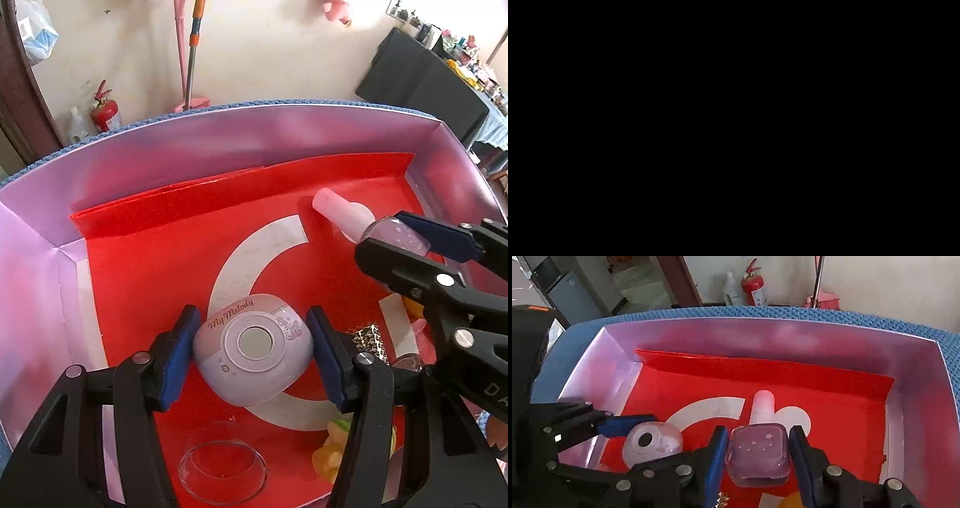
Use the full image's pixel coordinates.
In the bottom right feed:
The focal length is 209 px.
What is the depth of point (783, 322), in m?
0.13
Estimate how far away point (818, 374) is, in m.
0.15
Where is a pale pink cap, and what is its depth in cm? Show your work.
Pixel: (763, 407)
Edge pixels: (752, 406), (774, 409)
Size in pixels = √((774 - 752)² + (409 - 406)²) = 22 px
True size ≈ 1.5 cm
Depth = focal length · true size / size in pixels = 209 · 1.5 / 22 = 14.2 cm
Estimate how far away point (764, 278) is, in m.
1.11
